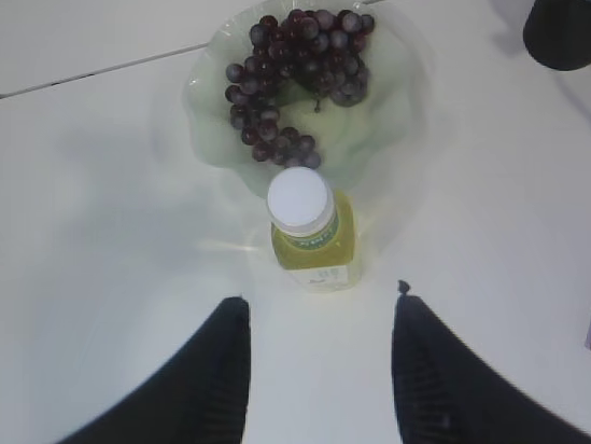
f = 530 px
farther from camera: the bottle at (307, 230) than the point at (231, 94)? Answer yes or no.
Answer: No.
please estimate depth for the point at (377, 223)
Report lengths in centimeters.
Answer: About 51.7 centimeters.
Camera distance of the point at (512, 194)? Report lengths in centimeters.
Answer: About 50.3 centimeters.
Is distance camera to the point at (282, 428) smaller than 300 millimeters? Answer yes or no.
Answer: No.
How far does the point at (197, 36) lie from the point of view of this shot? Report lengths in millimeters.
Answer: About 606 millimeters.
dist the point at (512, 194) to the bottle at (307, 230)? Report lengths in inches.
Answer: About 10.8 inches.
